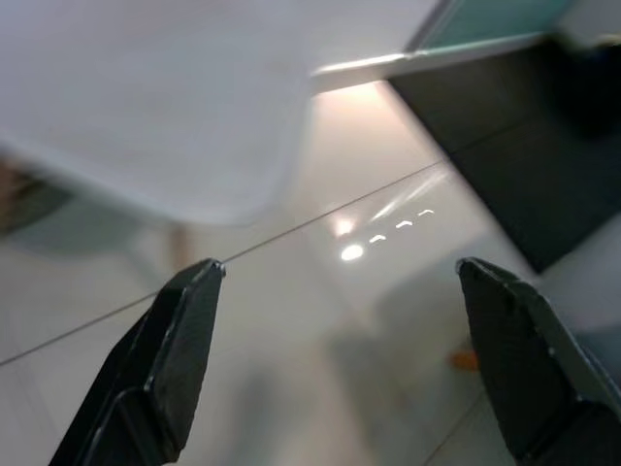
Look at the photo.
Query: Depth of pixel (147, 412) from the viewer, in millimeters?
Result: About 68 millimeters
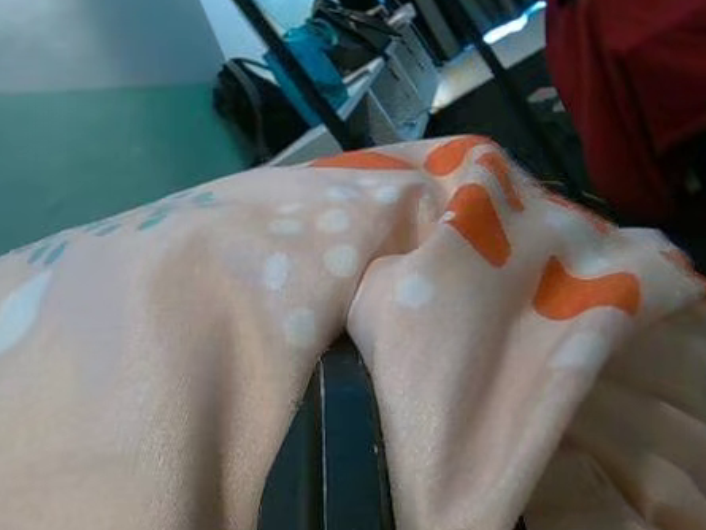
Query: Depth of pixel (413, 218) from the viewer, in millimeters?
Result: About 130 millimeters
